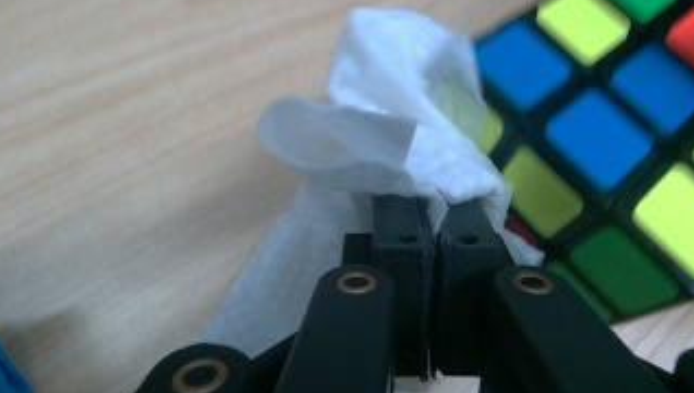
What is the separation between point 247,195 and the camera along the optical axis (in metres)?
0.129

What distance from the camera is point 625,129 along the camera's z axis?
7.8cm

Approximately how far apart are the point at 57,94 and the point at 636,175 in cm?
14.6

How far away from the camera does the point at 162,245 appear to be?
0.402ft

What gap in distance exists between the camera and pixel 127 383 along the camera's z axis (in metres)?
0.109

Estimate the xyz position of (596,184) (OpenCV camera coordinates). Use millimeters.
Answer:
(40, -2, 74)

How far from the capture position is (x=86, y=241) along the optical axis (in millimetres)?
122

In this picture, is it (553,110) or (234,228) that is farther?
(234,228)

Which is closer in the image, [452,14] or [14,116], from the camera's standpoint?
[14,116]

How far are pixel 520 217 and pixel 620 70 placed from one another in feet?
0.107

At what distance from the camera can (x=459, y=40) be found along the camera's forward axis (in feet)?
0.264

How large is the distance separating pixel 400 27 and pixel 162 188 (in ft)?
0.260

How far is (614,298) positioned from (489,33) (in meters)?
0.051

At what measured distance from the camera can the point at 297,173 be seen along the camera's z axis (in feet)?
0.436

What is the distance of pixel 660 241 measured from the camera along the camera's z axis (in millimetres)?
70

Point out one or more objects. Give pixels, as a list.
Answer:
- crumpled white paper tissue (391,103)

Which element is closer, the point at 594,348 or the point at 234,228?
the point at 594,348

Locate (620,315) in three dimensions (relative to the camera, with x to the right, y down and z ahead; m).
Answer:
(0.049, 0.021, 0.082)
